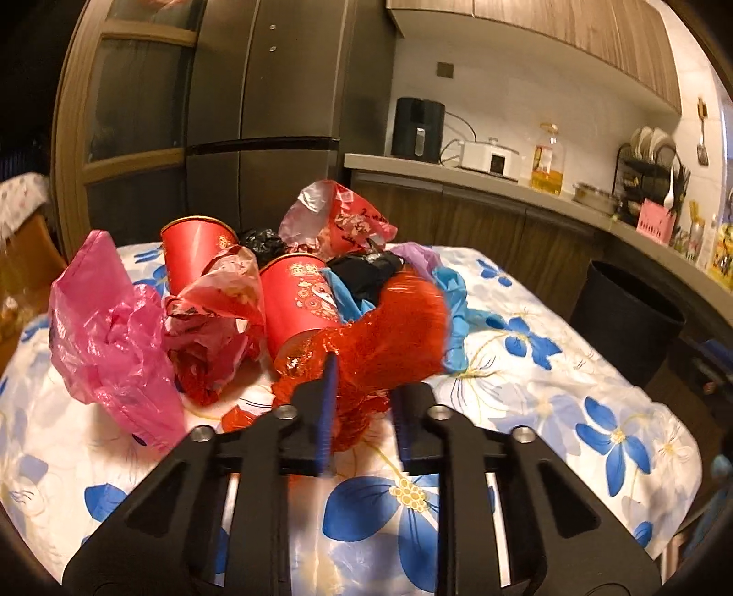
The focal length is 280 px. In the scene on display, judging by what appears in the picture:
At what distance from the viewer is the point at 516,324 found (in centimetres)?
30.1

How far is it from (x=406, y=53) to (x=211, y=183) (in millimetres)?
1171

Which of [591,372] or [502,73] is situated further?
[502,73]

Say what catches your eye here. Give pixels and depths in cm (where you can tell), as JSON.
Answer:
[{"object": "pink bag", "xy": [105, 330]}, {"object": "flowery counter", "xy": [572, 389], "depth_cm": 20.0}, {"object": "blue glove", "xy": [453, 302]}]

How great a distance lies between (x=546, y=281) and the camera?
0.852 m

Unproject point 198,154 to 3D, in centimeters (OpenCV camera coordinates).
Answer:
(-68.3, -56.8, 90.6)

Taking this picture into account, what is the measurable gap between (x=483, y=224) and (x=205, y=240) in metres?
0.850

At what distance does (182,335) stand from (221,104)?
1.062m

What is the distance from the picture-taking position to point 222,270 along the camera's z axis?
143 millimetres

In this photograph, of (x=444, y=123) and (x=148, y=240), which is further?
(x=444, y=123)

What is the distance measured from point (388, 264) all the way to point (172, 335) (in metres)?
0.194

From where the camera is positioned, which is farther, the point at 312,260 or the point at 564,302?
the point at 564,302

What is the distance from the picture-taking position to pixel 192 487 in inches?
1.75

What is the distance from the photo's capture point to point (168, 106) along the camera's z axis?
805 mm

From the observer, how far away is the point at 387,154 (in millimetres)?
1313

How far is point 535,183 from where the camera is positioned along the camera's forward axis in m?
1.018

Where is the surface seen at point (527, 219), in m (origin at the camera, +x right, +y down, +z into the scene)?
(0.547, -0.242, 0.792)

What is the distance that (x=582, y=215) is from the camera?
700mm
